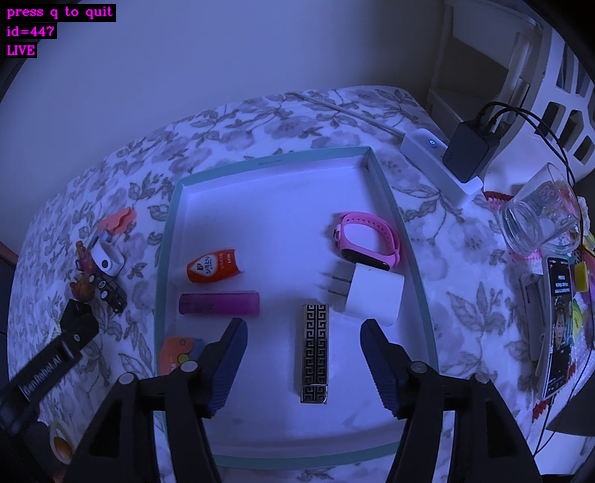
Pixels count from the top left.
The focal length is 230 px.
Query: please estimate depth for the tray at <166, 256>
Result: about 20.0 cm
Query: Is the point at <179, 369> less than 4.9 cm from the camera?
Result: no
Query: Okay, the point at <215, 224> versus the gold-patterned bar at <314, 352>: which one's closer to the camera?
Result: the gold-patterned bar at <314, 352>
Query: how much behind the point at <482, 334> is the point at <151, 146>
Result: about 16.2 cm
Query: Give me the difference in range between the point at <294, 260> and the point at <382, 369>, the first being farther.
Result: about 12.8 cm
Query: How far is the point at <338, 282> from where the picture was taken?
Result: about 19.8 cm
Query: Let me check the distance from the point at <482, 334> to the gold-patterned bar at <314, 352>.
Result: about 16.9 cm
